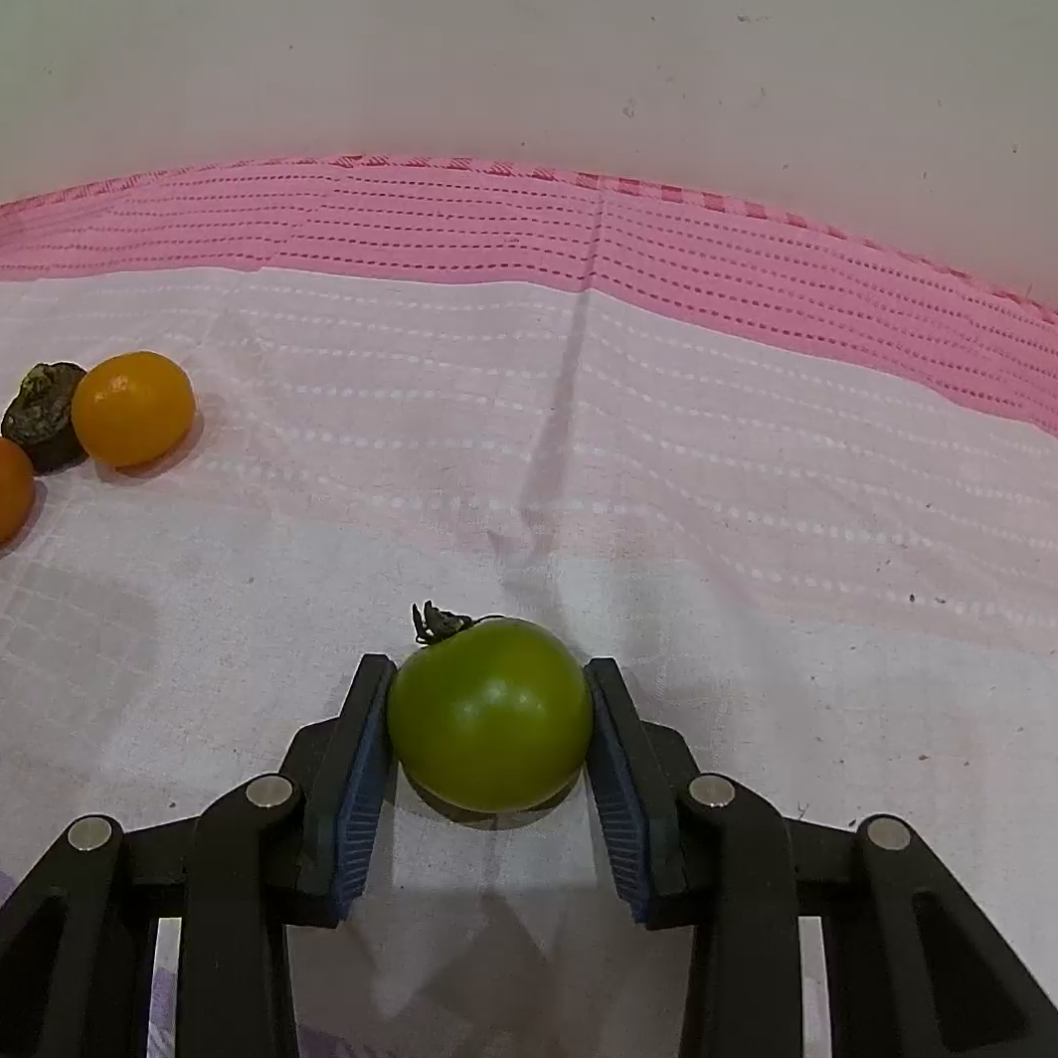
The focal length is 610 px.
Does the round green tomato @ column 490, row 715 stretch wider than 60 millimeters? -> no
